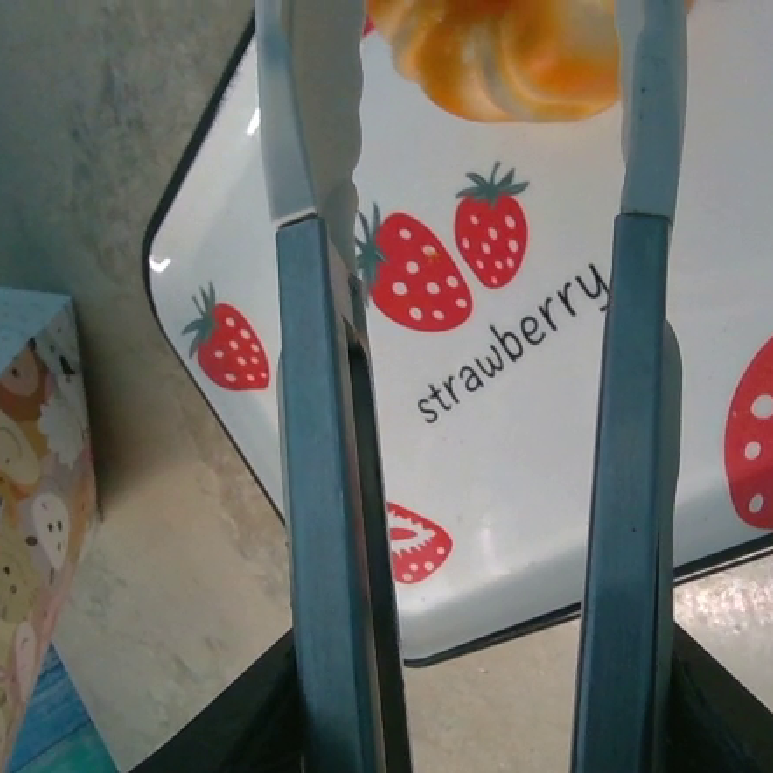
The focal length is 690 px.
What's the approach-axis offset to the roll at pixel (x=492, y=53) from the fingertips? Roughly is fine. Roughly 0.13 m.
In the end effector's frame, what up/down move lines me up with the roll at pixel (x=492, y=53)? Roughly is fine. Up by 0.07 m.
